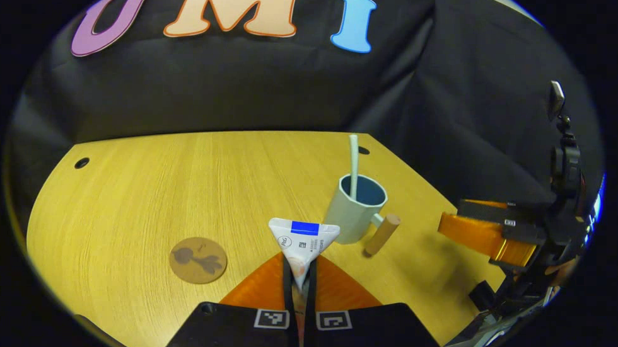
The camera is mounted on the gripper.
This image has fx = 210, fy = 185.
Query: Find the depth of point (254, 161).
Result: Roughly 0.467 meters from the viewpoint.
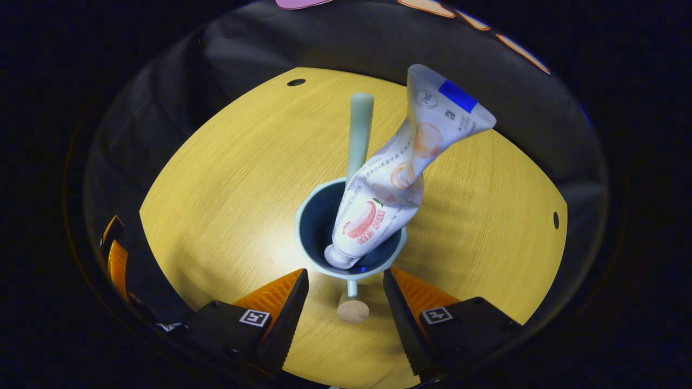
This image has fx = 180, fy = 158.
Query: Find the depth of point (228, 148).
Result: Roughly 0.277 meters from the viewpoint.
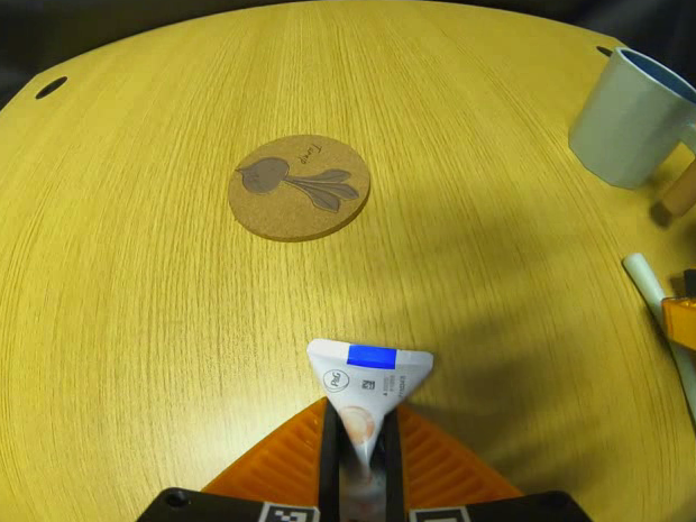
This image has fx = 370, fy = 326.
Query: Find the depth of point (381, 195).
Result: Roughly 0.200 meters from the viewpoint.
